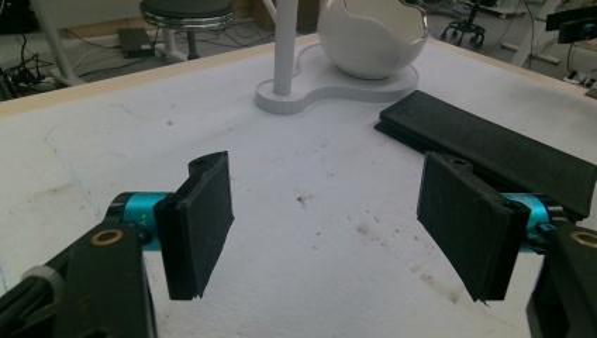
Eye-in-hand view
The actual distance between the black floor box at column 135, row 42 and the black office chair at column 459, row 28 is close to 268 centimetres.
